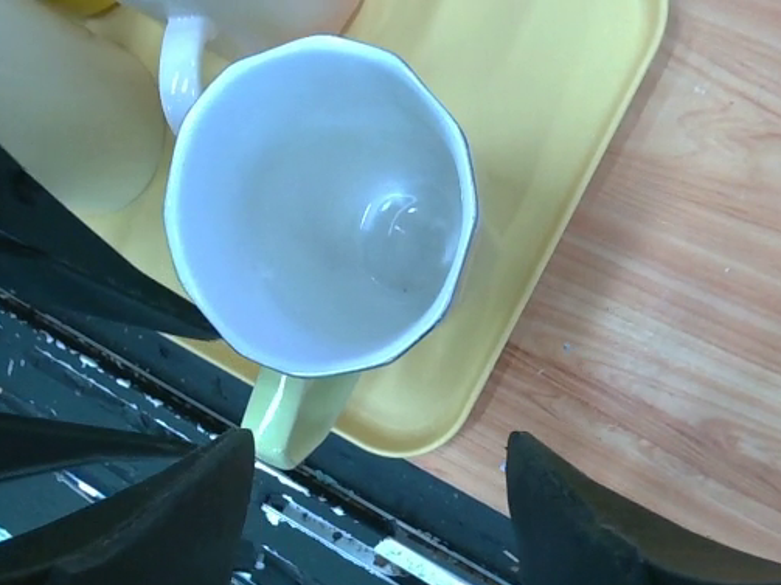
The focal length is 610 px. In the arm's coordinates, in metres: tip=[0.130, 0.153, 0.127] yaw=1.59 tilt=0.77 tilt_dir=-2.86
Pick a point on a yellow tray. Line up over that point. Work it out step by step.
Yellow tray: at (538, 78)
Where the gripper would land: (453, 380)
Gap right in the picture ≈ 0.031 m
Gap up in the picture ≈ 0.121 m
Picture right, in the arm's axes = (cos(yaw), sin(yaw)) = (cos(1.59), sin(1.59)) = (-0.019, 1.000)
Picture up, in the arm's axes = (-sin(yaw), cos(yaw)) = (-1.000, -0.019)
Move = gap right * picture right + gap up * picture up = 0.031 * (-0.019, 1.000) + 0.121 * (-1.000, -0.019) = (-0.122, 0.029) m
Goal = tip + move = (0.130, 0.153) + (-0.122, 0.029) = (0.008, 0.182) m
Distance to move = sqrt((-0.122)^2 + 0.029^2) = 0.125 m
Already lined up (within 0.02 m)? 0.125 >= 0.02, so no
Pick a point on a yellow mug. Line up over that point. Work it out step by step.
Yellow mug: at (320, 210)
Where the gripper would land: (453, 380)
Gap right in the picture ≈ -0.037 m
Gap up in the picture ≈ 0.066 m
Picture right, in the arm's axes = (cos(yaw), sin(yaw)) = (cos(1.59), sin(1.59)) = (-0.019, 1.000)
Picture up, in the arm's axes = (-sin(yaw), cos(yaw)) = (-1.000, -0.019)
Move = gap right * picture right + gap up * picture up = -0.037 * (-0.019, 1.000) + 0.066 * (-1.000, -0.019) = (-0.065, -0.038) m
Goal = tip + move = (0.130, 0.153) + (-0.065, -0.038) = (0.065, 0.115) m
Distance to move = sqrt((-0.065)^2 + (-0.038)^2) = 0.075 m
Already lined up (within 0.02 m)? 0.075 >= 0.02, so no
